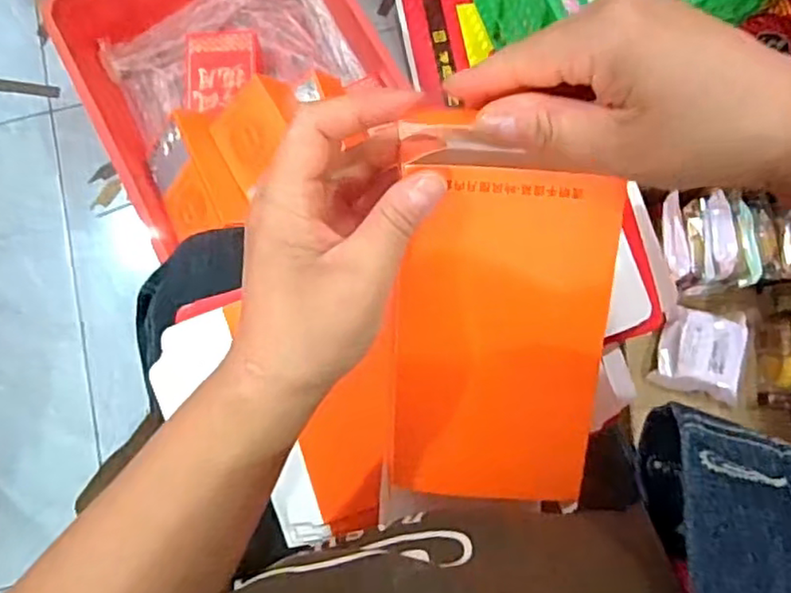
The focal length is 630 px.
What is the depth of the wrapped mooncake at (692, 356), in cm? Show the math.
Edge pixels: (658, 339), (746, 363)
Actual span ≈ 11.7 cm
Span in the image = sqrt((746 - 658)^2 + (363 - 339)^2) = 91 px
Distance from the camera = focal length * actual span / span in the image = 630 * 11.7 / 91 = 81.0 cm
